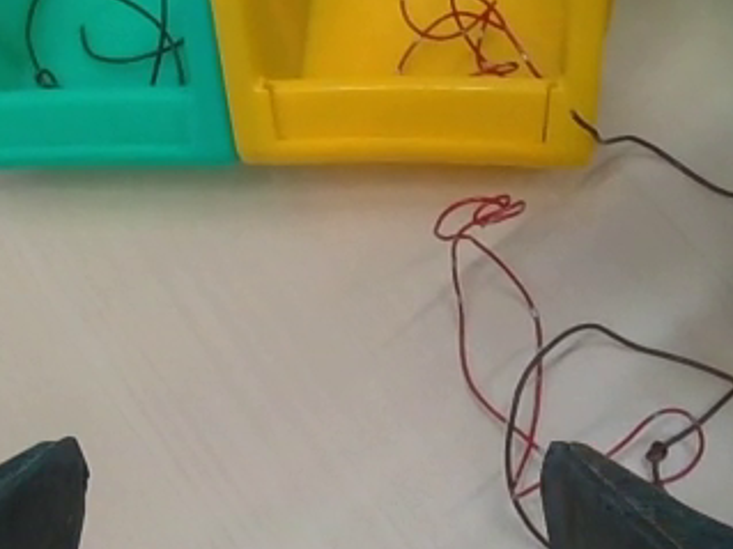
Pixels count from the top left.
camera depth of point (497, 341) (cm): 30.7
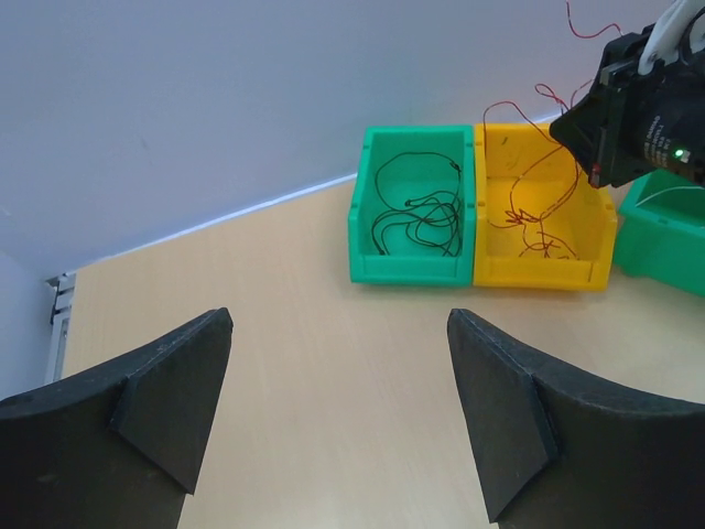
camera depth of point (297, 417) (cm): 39.1
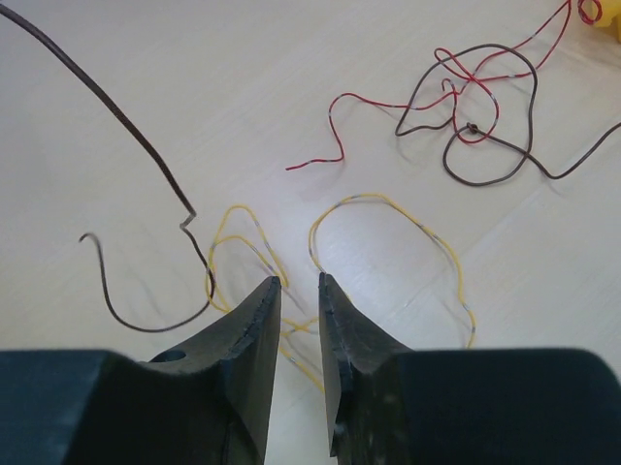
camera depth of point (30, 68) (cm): 34.7
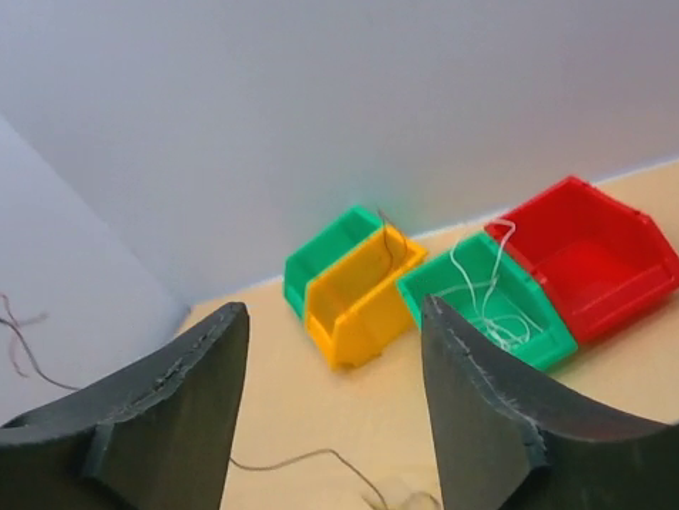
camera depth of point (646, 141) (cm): 68.1
